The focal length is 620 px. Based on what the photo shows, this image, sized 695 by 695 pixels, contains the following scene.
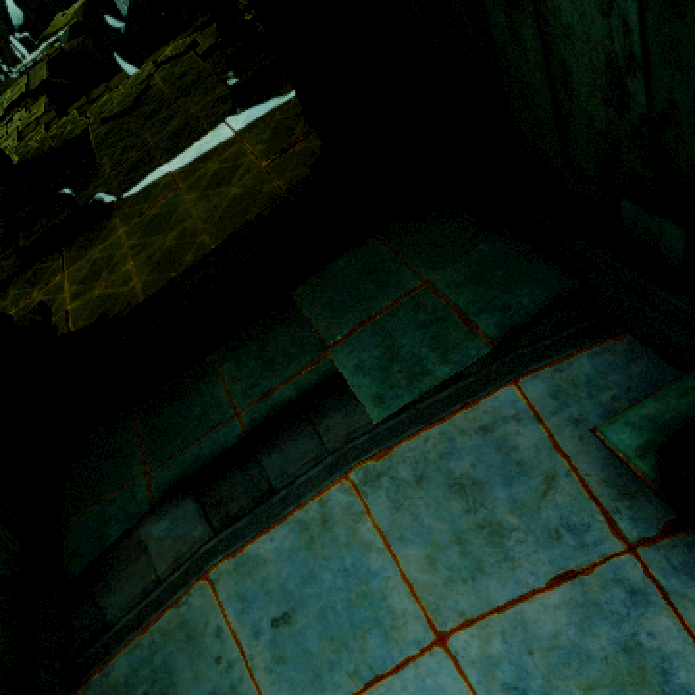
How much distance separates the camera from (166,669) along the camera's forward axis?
3.17 meters

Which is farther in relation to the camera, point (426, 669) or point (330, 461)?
point (330, 461)

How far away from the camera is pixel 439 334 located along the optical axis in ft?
13.1

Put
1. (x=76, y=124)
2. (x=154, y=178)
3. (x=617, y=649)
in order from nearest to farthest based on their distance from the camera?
(x=617, y=649), (x=154, y=178), (x=76, y=124)

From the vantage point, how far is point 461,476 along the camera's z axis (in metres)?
3.30

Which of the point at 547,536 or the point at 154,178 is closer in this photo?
the point at 547,536

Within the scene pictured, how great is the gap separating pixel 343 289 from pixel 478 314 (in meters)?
1.09

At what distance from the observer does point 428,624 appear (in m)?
2.85

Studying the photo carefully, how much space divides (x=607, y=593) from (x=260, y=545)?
1746mm

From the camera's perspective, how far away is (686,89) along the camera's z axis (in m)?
2.57

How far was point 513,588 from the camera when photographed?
9.31 feet

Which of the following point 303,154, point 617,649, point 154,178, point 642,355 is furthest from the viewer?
point 154,178

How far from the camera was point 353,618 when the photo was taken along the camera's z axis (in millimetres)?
2992

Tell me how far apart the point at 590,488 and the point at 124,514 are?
2.91 meters

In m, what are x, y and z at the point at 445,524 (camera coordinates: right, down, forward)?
(0.47, 0.90, 3.15)

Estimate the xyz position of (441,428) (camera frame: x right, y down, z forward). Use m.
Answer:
(0.49, 0.47, 3.54)

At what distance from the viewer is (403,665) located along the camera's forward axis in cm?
277

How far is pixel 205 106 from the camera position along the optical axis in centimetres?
1308

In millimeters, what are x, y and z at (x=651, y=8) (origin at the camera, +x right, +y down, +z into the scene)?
(1026, -1169, 2484)

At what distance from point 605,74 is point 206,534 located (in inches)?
122

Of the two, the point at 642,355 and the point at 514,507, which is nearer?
the point at 514,507

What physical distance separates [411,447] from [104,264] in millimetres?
6578

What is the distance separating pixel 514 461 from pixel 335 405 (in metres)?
1.17
